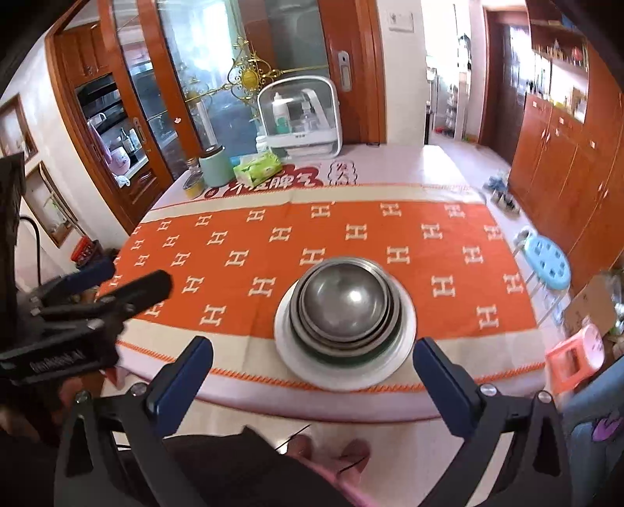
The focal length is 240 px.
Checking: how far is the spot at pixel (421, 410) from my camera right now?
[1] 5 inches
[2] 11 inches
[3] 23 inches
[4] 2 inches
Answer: 2
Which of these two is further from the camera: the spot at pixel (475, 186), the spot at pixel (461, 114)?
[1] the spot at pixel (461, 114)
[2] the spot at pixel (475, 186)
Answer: 1
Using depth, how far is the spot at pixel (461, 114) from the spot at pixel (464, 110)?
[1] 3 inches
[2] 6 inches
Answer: 1
